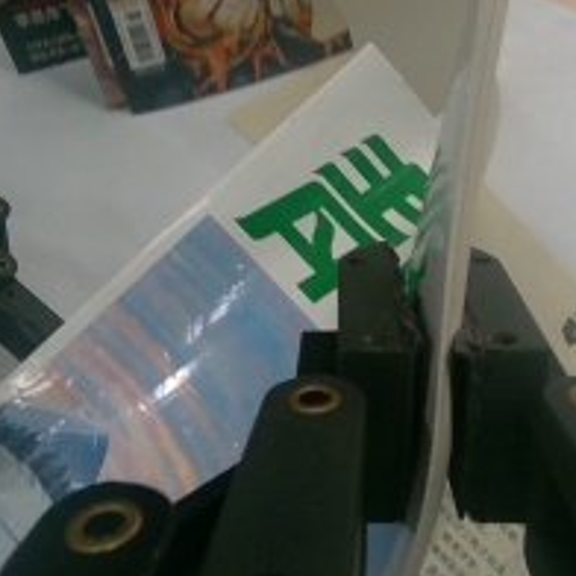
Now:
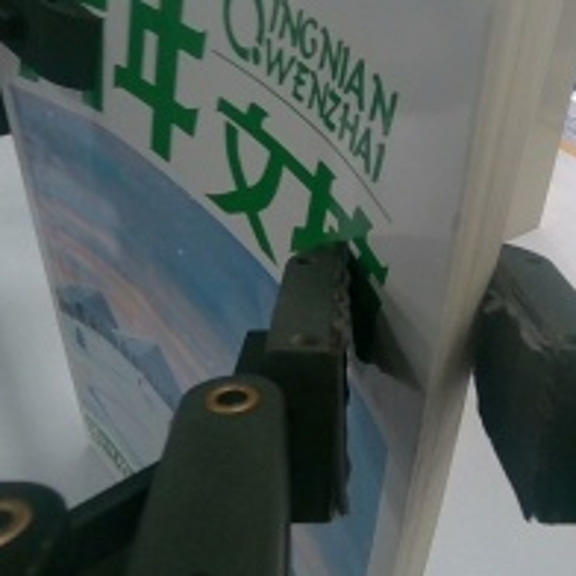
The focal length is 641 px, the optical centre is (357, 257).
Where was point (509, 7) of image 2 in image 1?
moved
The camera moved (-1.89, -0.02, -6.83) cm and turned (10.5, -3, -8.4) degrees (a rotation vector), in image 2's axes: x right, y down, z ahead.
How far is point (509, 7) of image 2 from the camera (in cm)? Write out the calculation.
In image 1: it moved, so can't triangulate
Depth ≈ 6.5 cm
